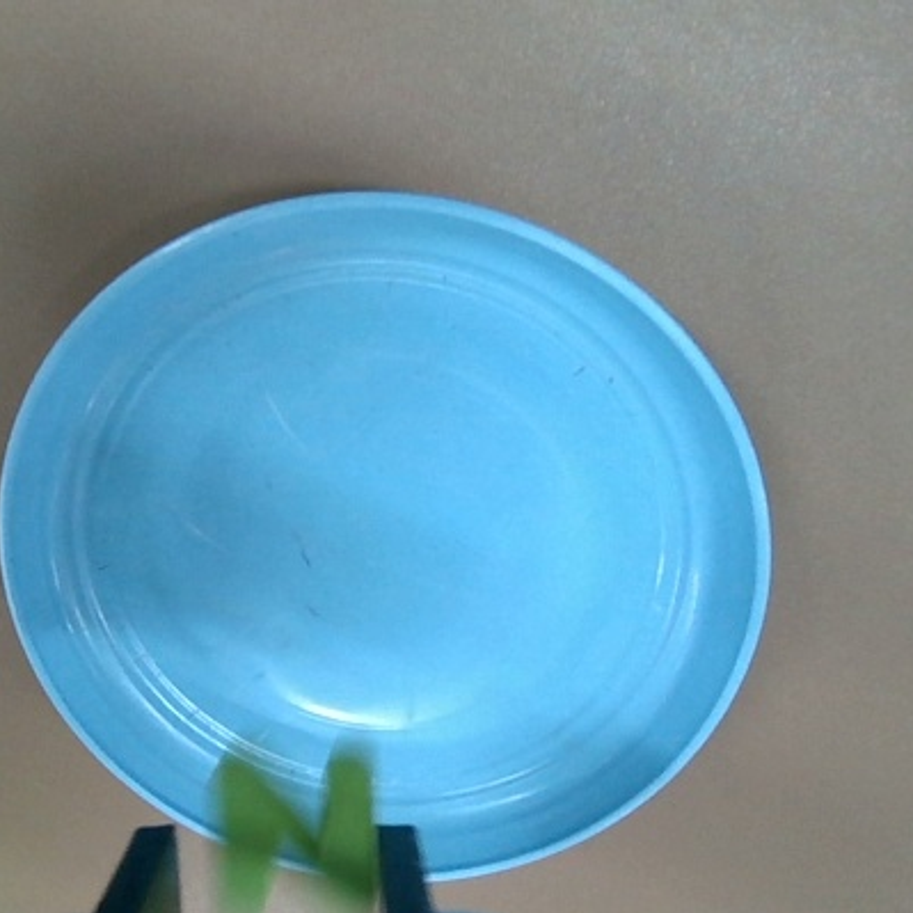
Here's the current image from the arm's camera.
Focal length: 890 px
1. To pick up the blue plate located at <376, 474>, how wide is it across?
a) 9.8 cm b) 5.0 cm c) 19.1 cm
c)
